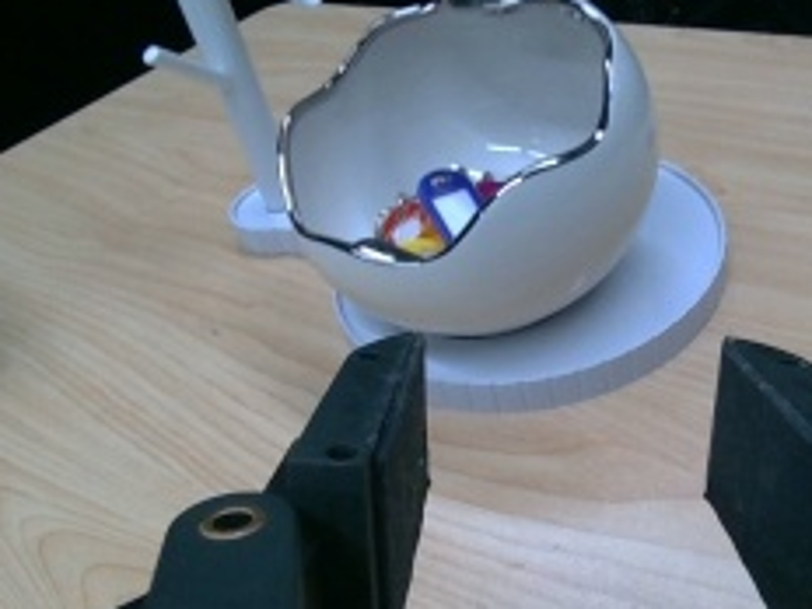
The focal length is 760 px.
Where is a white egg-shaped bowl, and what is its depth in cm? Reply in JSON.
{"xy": [491, 85], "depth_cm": 31.5}
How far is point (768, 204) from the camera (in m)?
0.344
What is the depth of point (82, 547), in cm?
26.8
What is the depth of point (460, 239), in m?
0.227
